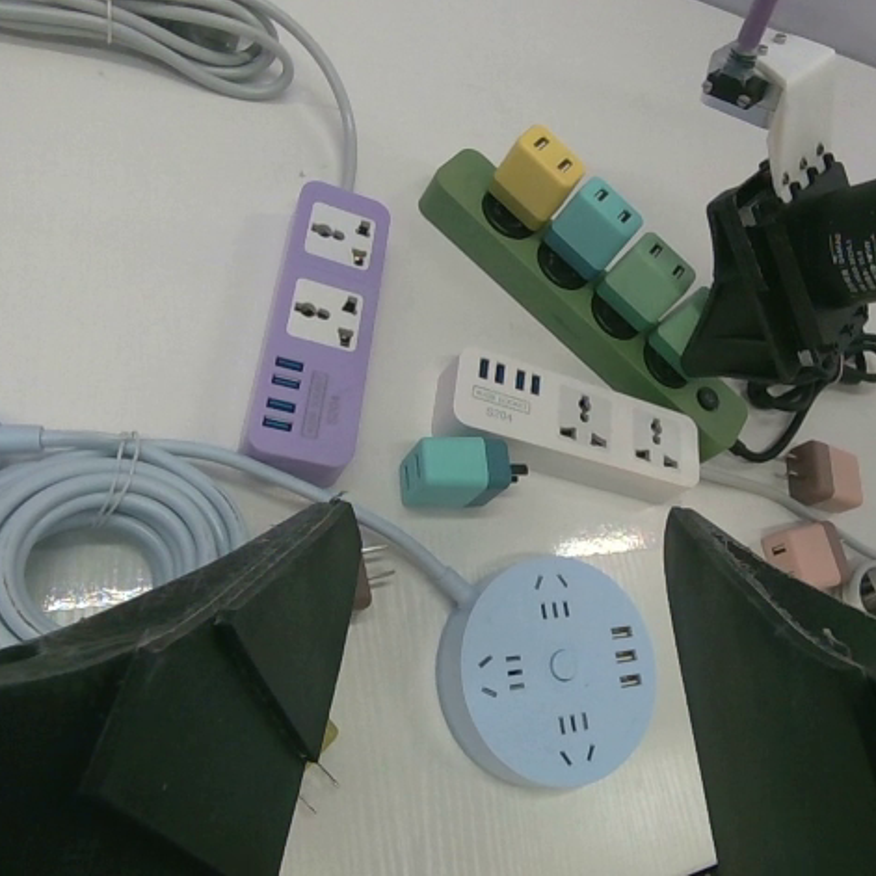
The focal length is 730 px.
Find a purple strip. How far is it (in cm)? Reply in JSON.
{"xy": [322, 330], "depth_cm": 35.3}
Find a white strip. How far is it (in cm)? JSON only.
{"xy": [570, 423], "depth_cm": 40.3}
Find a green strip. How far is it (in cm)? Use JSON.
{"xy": [462, 188], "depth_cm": 43.0}
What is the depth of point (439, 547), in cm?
37.3
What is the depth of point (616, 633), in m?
0.371
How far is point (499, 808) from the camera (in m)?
0.338
